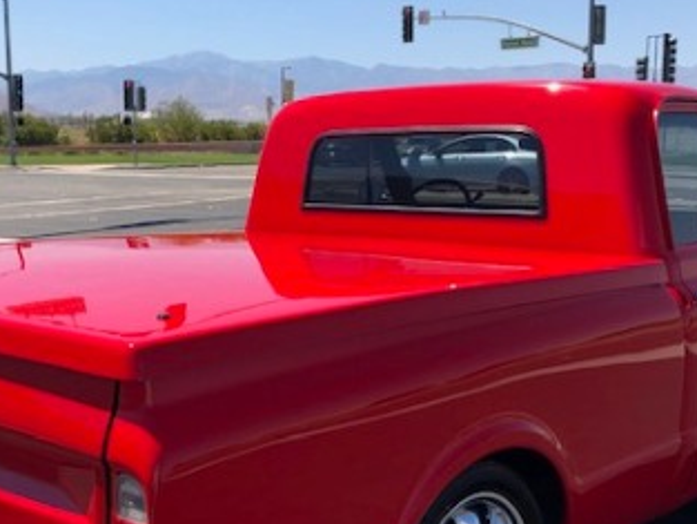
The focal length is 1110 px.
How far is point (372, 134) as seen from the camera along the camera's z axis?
4.52m

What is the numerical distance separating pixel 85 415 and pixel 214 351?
11.0 inches

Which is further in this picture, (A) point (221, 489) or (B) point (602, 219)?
(B) point (602, 219)

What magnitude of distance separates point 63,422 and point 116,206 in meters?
23.0

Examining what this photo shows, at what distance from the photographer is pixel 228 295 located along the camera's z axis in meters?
2.72

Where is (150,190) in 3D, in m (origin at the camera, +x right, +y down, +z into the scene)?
(-5.51, -1.98, 30.51)

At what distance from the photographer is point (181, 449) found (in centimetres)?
204

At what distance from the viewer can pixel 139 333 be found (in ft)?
7.07

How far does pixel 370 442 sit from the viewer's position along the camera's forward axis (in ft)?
7.94

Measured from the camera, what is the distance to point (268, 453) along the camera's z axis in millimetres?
2200

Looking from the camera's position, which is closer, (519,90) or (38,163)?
(519,90)

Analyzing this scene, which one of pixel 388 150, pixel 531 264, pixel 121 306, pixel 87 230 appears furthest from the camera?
pixel 87 230

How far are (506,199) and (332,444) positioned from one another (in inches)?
77.0

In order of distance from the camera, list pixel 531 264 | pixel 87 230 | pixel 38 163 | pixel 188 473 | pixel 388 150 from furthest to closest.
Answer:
pixel 38 163, pixel 87 230, pixel 388 150, pixel 531 264, pixel 188 473

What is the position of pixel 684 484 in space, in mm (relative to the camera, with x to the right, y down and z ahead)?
(1129, 752, 3849)

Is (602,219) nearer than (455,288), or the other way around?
(455,288)

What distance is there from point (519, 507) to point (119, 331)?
4.34 ft

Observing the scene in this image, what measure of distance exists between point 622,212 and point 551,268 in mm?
499

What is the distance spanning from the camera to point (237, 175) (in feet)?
134

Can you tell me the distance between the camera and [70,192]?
29874 millimetres

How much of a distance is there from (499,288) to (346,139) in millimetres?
1849

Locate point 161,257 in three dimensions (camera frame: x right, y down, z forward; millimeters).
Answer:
(-628, -15, 3686)

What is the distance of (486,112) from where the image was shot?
4.17 metres
